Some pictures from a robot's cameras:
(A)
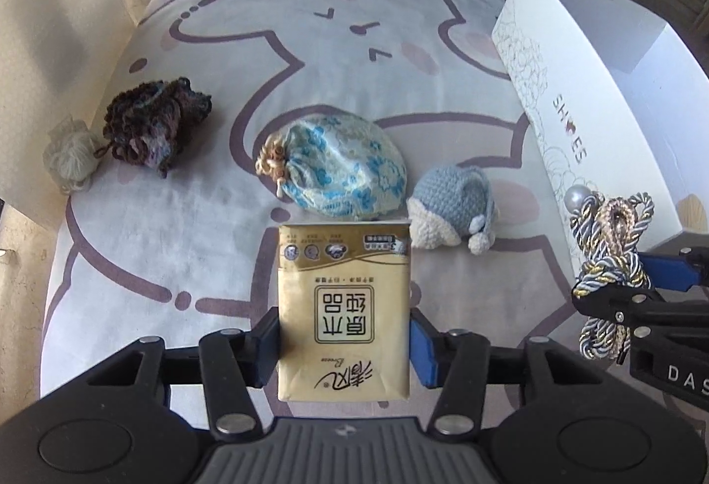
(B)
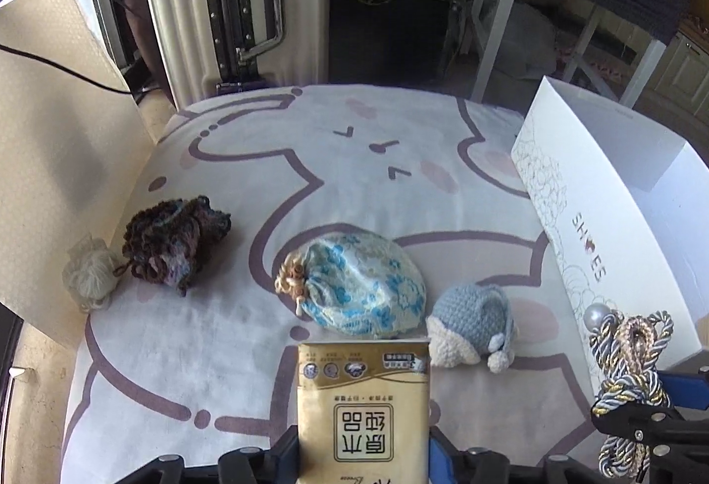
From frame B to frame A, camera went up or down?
down
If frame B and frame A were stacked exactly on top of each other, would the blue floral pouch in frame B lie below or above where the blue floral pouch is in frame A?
below
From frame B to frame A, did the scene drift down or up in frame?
up
